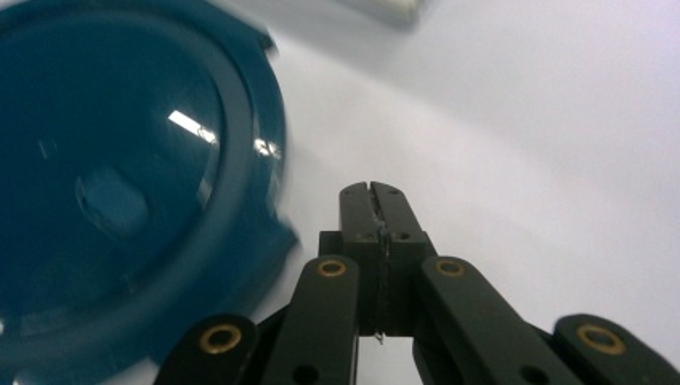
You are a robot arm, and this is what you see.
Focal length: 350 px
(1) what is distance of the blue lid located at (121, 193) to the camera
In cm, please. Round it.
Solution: I'd estimate 11 centimeters.
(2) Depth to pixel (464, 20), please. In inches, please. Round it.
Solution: Roughly 8 inches.
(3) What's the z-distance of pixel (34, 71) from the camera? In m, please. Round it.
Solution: Looks like 0.11 meters.
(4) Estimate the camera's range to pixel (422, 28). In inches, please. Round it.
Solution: The camera is 8 inches from pixel (422, 28).
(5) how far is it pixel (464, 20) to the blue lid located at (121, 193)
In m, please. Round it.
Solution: The distance is about 0.21 meters.
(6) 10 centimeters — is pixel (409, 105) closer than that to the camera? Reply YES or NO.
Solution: NO
